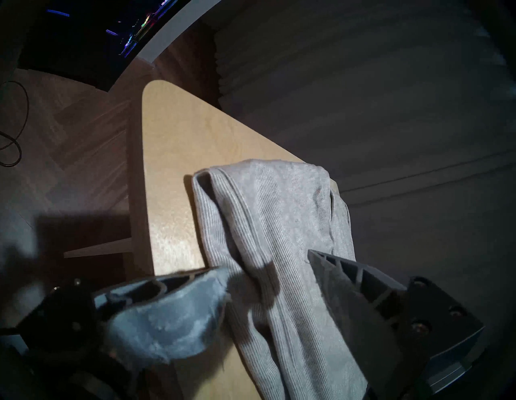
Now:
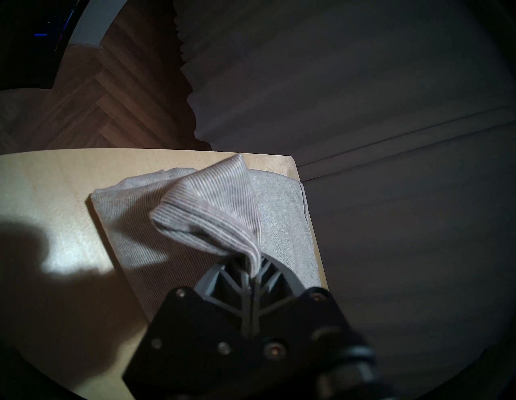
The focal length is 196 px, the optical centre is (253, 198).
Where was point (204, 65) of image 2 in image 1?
[241, 100]
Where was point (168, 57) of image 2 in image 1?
[209, 87]
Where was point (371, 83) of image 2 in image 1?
[391, 131]
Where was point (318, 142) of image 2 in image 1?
[342, 176]
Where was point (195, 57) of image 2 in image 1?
[233, 91]
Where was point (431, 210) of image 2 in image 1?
[439, 241]
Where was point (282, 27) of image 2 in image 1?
[316, 76]
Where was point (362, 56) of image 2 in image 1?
[385, 107]
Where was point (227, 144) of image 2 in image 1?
hidden
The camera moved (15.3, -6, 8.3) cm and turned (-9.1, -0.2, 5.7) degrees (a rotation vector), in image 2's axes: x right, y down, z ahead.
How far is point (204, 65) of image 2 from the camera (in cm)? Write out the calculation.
Match in image 1: (241, 100)
Lens distortion: too large to triangulate
Estimated depth ≈ 118.5 cm
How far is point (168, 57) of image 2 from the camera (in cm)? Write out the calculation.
Match in image 1: (209, 87)
Lens distortion: too large to triangulate
Estimated depth ≈ 121.2 cm
